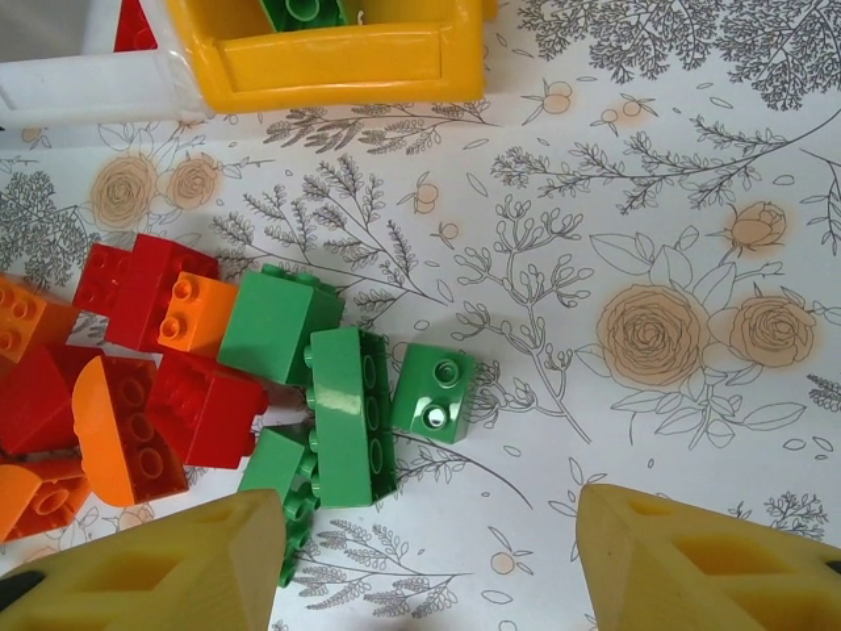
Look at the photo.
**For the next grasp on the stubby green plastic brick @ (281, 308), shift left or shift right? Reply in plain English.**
With respect to the fingers, the stubby green plastic brick @ (281, 308) is located on the left.

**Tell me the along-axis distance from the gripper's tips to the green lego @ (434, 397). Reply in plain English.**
Along the gripper's pointing direction, the green lego @ (434, 397) lies ahead of the fingertips by 8.1 centimeters.

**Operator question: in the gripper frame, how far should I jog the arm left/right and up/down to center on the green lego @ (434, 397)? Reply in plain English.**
The alignment correction needed for the green lego @ (434, 397) in the gripper frame is 0.3 centimeters to the right and 3.1 centimeters down.

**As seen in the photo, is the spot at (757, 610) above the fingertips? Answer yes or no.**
No.

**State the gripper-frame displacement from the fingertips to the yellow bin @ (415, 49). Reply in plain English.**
Reaching the yellow bin @ (415, 49) means the fingers travel 0.3 centimeters to the left, 8.1 centimeters up and 14.6 centimeters forward.

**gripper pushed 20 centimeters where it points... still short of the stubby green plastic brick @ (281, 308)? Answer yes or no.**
no

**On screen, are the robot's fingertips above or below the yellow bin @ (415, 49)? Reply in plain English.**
The robot's fingertips appear below the yellow bin @ (415, 49) in the picture.

